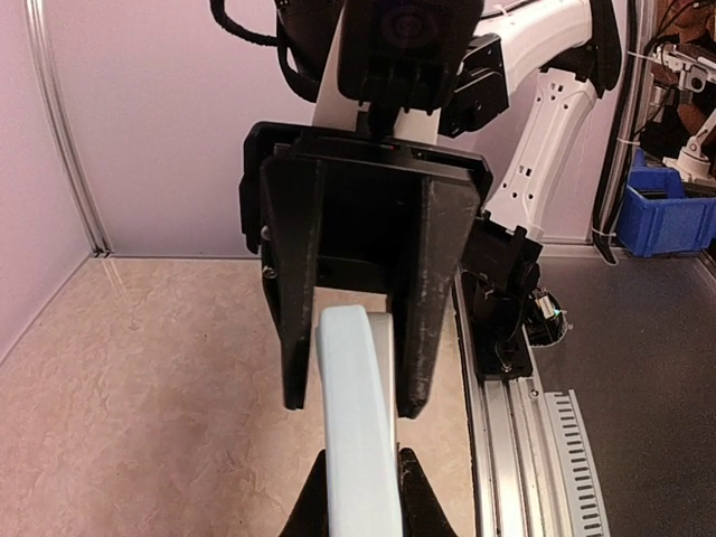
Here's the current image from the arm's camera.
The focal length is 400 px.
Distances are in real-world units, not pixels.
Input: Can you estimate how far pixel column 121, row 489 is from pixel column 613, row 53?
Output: 27.2 in.
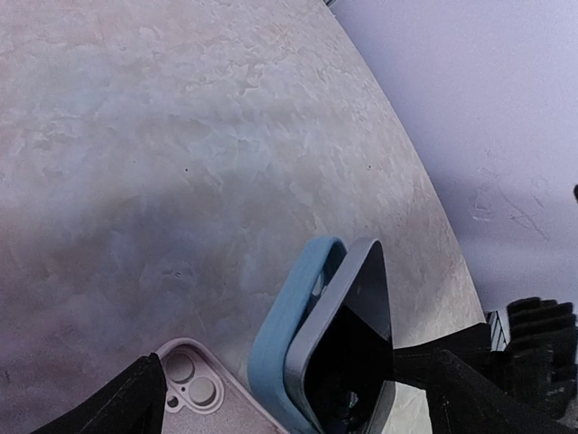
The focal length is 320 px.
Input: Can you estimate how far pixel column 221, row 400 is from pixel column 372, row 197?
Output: 9.9 in.
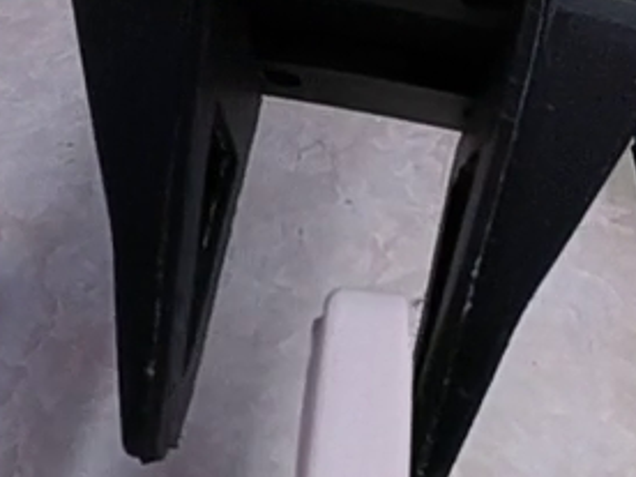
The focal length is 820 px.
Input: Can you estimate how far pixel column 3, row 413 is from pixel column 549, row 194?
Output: 8.9 in.
